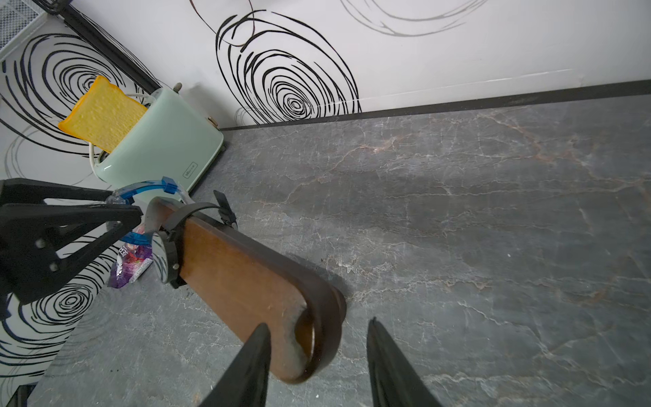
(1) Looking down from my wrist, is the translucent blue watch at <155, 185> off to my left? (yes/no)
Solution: Yes
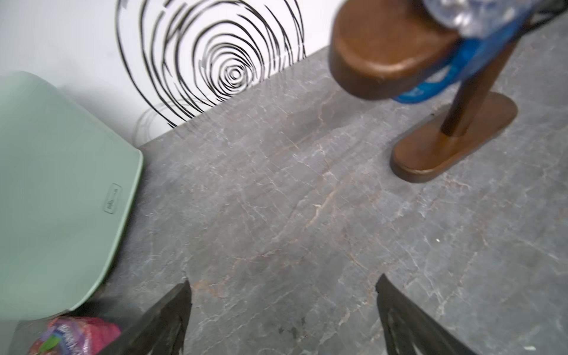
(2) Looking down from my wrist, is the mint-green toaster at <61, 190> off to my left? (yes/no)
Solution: Yes
